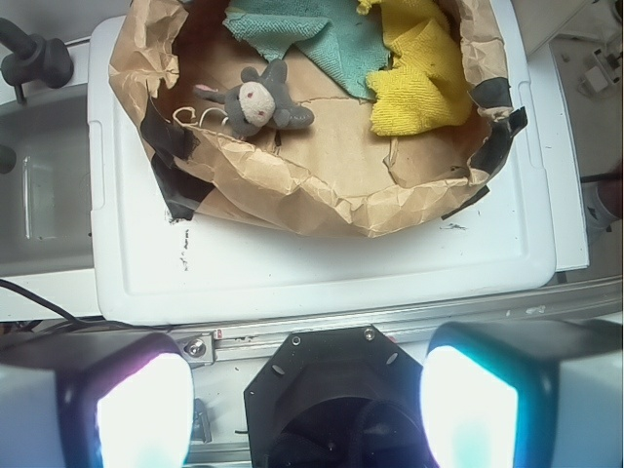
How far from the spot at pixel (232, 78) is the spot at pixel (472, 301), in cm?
Around 31.1 cm.
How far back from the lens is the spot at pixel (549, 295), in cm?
I'd say 30.7 cm.
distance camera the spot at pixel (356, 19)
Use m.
About 0.282 m from the camera.
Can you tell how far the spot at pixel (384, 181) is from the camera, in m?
It's 0.288 m away.
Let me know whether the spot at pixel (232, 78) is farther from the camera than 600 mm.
no
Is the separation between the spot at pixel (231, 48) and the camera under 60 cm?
yes
